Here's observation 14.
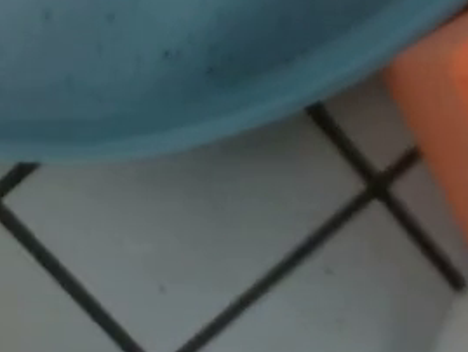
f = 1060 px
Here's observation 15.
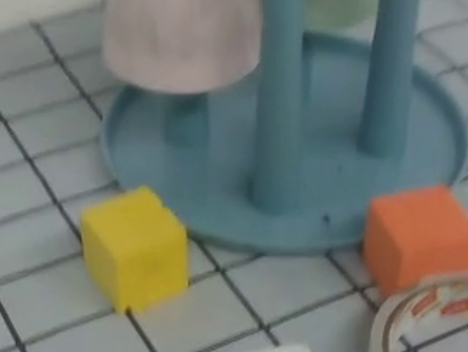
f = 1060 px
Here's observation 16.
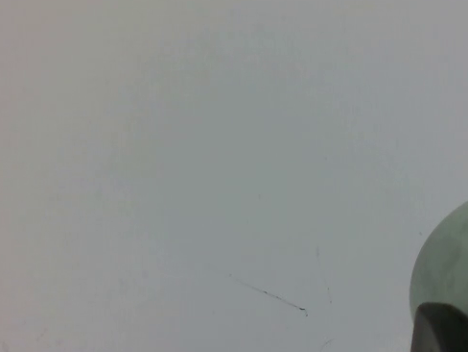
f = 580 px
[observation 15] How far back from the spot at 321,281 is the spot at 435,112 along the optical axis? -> 0.102 m
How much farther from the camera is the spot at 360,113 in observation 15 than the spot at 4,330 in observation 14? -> 0.398 m
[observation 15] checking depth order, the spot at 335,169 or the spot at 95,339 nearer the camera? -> the spot at 95,339
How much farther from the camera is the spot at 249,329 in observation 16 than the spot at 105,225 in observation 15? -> 0.092 m
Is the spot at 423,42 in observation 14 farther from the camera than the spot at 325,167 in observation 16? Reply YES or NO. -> NO
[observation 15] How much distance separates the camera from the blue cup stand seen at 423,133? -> 0.562 m
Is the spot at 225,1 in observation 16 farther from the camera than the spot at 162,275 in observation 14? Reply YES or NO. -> YES
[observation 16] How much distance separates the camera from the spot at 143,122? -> 0.495 m
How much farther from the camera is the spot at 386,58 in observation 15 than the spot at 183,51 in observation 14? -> 0.343 m
